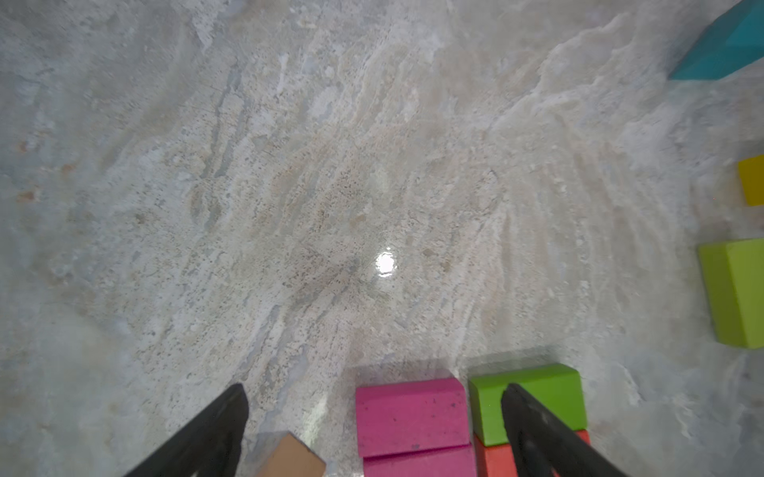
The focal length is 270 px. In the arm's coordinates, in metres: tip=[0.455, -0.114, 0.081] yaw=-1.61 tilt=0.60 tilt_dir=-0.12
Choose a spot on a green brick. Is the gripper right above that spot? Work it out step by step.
Green brick: at (553, 383)
Going straight down, the gripper lands at: (370, 347)
Offset right in the image ≈ 0.102 m
Offset up in the image ≈ -0.016 m
Image right, in the arm's axes = (cos(yaw), sin(yaw)) = (cos(-1.61), sin(-1.61)) = (-0.039, -0.999)
Image up, in the arm's axes = (-sin(yaw), cos(yaw)) = (0.999, -0.039)
Move = offset right × image right + offset up × image up = 0.102 × (-0.039, -0.999) + (-0.016) × (0.999, -0.039) = (-0.020, -0.101) m
Goal = tip + move = (0.455, -0.114) + (-0.020, -0.101) = (0.435, -0.215) m
Distance to move = √((-0.020)² + (-0.101)²) = 0.103 m
Lined up (within 0.02 m)? 0.103 ≥ 0.02, so no
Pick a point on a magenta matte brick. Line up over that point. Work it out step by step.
Magenta matte brick: at (410, 416)
Going straight down, the gripper lands at: (370, 347)
Offset right in the image ≈ 0.021 m
Offset up in the image ≈ -0.030 m
Image right, in the arm's axes = (cos(yaw), sin(yaw)) = (cos(-1.61), sin(-1.61)) = (-0.039, -0.999)
Image up, in the arm's axes = (-sin(yaw), cos(yaw)) = (0.999, -0.039)
Move = offset right × image right + offset up × image up = 0.021 × (-0.039, -0.999) + (-0.030) × (0.999, -0.039) = (-0.031, -0.020) m
Goal = tip + move = (0.455, -0.114) + (-0.031, -0.020) = (0.424, -0.134) m
Distance to move = √((-0.031)² + (-0.020)²) = 0.037 m
Lined up already (within 0.02 m)? 0.037 ≥ 0.02, so no
